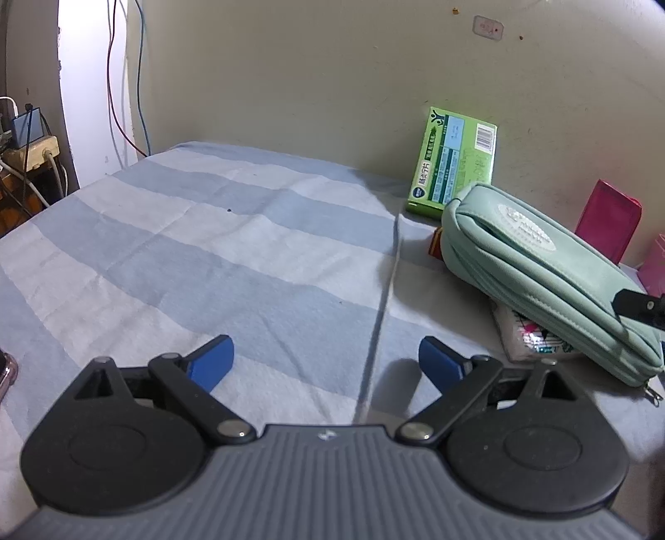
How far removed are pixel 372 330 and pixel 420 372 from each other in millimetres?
36

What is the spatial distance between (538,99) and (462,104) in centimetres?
9.3

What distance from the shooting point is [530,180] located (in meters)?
0.301

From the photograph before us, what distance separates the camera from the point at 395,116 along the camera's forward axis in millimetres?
325

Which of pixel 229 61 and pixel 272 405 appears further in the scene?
pixel 229 61

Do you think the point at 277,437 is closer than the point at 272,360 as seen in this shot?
Yes

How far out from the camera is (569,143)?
0.830 ft

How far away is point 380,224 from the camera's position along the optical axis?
0.265 metres

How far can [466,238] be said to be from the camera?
0.167 meters

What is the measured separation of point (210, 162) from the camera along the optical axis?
0.356 meters

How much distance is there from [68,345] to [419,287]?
0.228 m

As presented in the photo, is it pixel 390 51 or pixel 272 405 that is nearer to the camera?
pixel 272 405

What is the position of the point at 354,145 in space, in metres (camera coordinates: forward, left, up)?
(0.364, -0.037, 0.156)

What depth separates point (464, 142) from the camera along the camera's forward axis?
274mm

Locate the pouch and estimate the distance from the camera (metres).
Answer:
(540, 274), 0.146 metres

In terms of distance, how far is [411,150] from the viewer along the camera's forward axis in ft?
1.120

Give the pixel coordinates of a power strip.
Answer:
[33,151]

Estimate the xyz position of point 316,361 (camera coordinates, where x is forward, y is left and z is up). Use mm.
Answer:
(150, 4, -45)

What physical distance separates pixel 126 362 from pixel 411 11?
1.324 feet

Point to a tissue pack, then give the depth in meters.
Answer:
(528, 341), 0.147 meters
